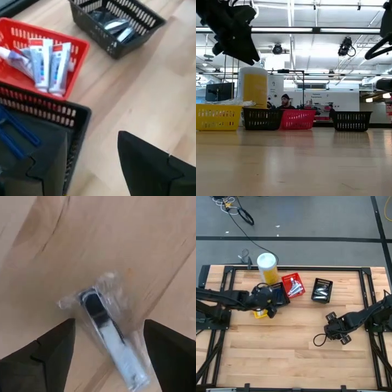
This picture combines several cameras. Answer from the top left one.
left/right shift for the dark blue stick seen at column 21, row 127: 9 cm to the left
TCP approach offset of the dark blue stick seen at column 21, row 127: 16 cm
